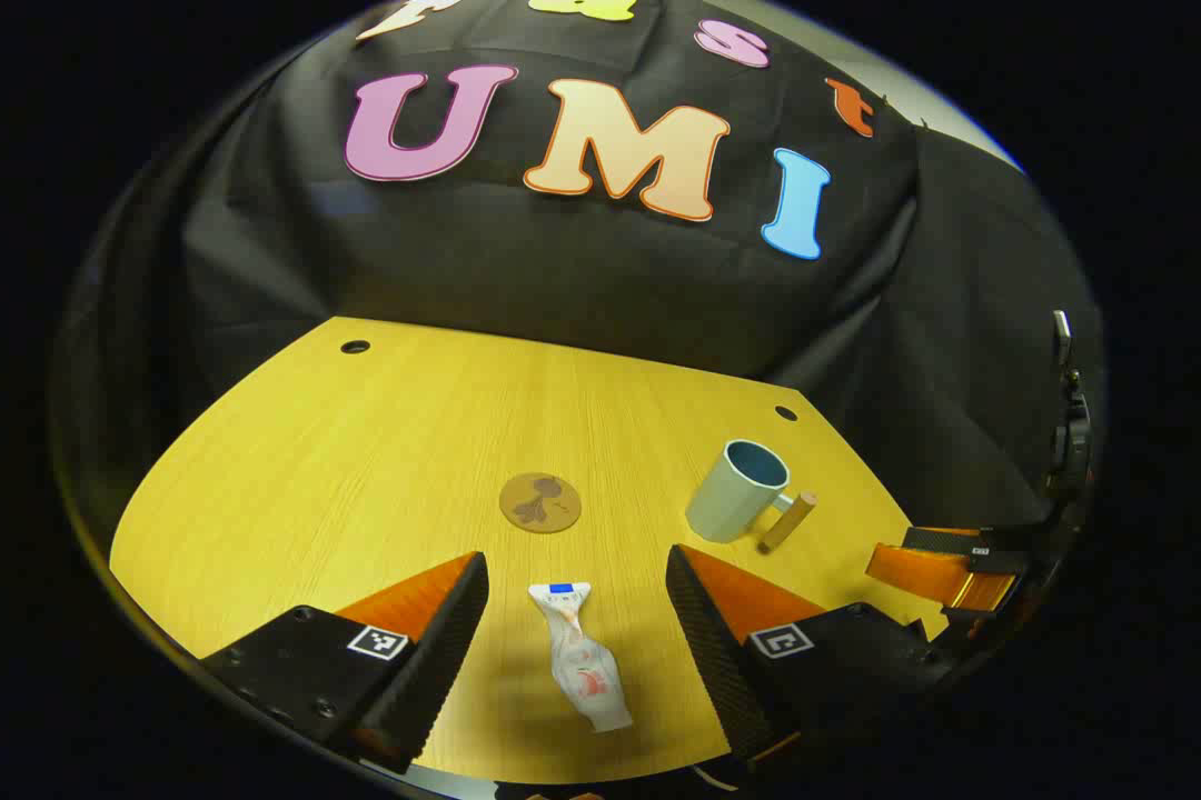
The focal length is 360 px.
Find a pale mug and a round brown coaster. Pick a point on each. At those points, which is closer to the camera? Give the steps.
Pale mug: pixel (740, 490), depth ≈ 27.8 cm
Round brown coaster: pixel (538, 502), depth ≈ 33.2 cm
Depths: 27.8 < 33.2
Answer: pale mug
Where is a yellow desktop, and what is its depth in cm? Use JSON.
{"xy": [334, 467], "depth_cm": 30.3}
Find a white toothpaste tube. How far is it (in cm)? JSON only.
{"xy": [578, 656], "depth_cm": 18.5}
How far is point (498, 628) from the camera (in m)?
0.21
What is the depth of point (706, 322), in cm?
67.7
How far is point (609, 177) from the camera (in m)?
0.48
